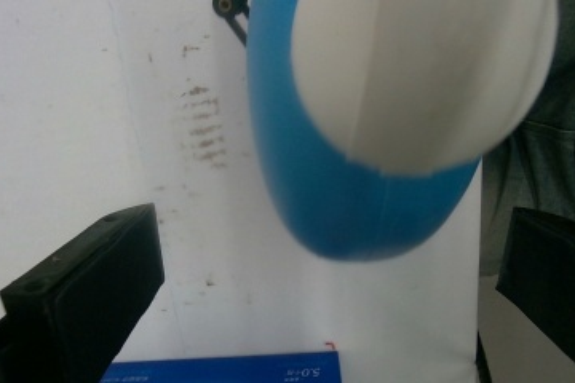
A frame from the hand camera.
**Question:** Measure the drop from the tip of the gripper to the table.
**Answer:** The tips are 0.195 m up.

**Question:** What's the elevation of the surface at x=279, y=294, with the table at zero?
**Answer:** Its height is 0.000 m.

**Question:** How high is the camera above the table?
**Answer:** It's 0.303 m up.

